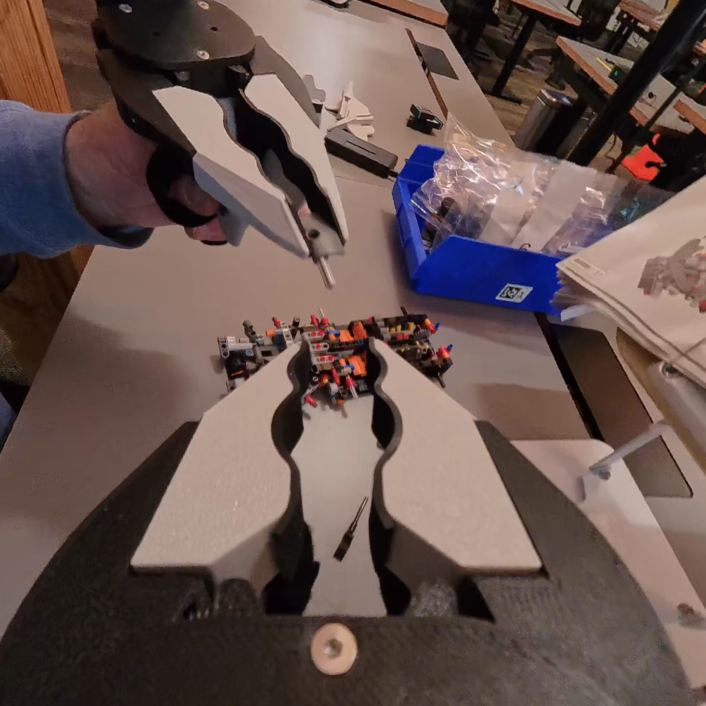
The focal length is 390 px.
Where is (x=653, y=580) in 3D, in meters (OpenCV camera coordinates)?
(0.286, 0.219, 0.365)

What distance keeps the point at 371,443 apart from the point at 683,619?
0.997 feet

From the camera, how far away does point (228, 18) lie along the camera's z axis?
218 millimetres

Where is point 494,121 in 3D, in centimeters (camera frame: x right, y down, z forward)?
(36.3, -59.4, 107.5)

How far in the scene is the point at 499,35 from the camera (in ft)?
14.798

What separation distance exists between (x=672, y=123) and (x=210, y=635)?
2.679 metres

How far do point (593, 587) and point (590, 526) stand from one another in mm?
13

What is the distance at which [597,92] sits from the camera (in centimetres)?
232.6

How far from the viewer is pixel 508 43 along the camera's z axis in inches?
176.58

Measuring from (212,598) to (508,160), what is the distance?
0.626m

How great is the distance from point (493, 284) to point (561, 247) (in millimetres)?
86

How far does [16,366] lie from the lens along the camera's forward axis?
1063mm

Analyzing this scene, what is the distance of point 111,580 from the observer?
56mm

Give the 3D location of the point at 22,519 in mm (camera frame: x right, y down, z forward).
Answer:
(-238, 121, 260)

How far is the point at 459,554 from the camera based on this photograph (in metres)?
0.063

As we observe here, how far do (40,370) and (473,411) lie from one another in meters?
0.429

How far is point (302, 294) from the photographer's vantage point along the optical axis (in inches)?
18.91

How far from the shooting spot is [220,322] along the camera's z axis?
0.418 m
